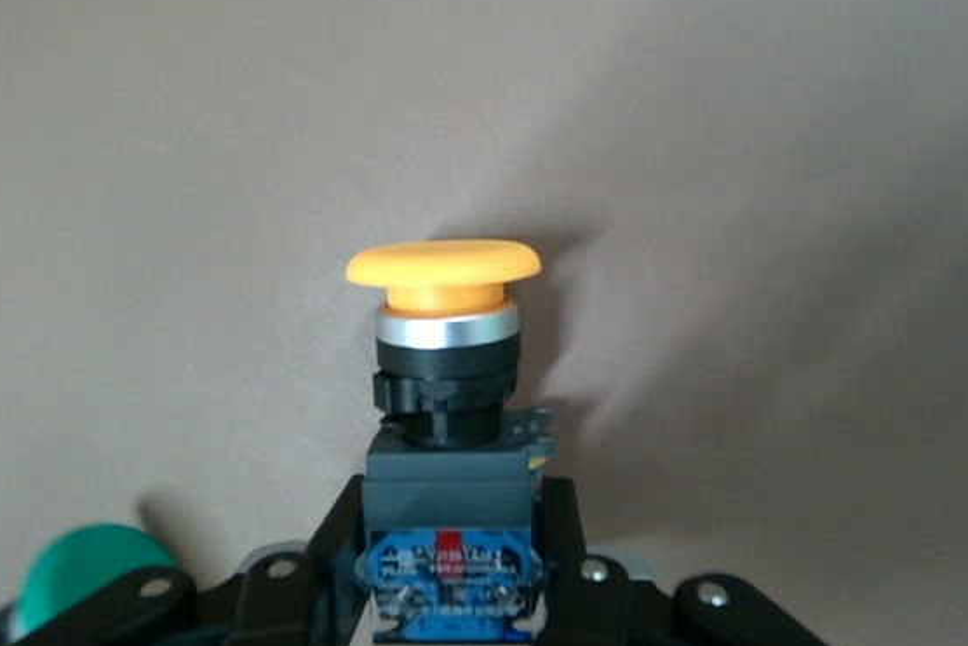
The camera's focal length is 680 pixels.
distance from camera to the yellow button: 12.9 cm
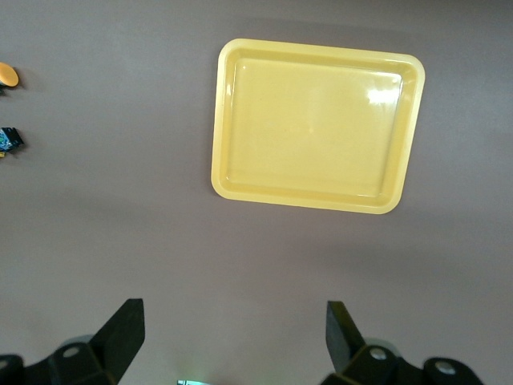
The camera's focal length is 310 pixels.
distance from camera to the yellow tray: 54.3 cm
